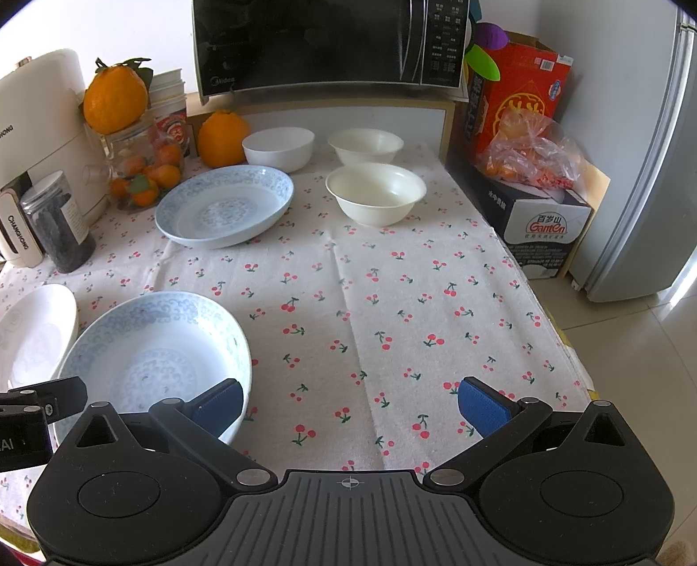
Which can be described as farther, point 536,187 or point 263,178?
point 536,187

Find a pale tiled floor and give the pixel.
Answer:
(647, 372)

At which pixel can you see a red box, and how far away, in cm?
(519, 88), 59.1 cm

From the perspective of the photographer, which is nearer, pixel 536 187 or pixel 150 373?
pixel 150 373

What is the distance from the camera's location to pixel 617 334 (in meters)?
0.662

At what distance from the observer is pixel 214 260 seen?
0.331 meters

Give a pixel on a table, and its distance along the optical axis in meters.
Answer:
(439, 305), 0.294 meters

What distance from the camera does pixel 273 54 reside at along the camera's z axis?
42.7 centimetres

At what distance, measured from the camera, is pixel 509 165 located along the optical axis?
0.634m

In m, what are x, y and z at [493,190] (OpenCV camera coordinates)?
(0.322, -0.211, 0.668)

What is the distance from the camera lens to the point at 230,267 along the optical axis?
12.70 inches

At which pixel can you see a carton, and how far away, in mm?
[540,226], 658 mm

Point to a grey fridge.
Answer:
(660, 150)

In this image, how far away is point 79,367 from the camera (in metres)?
0.203

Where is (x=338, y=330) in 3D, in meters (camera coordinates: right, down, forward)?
(-0.009, 0.039, 0.271)

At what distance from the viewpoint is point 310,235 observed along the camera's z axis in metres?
0.364

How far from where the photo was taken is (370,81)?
48.4 centimetres

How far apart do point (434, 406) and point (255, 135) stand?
0.468 meters

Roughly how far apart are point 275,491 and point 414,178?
390 millimetres

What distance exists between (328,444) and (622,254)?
2.570 ft

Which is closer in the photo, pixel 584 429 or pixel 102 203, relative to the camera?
pixel 584 429

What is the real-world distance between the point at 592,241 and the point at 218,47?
0.900 m

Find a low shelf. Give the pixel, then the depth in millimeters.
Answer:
(350, 101), 544 millimeters
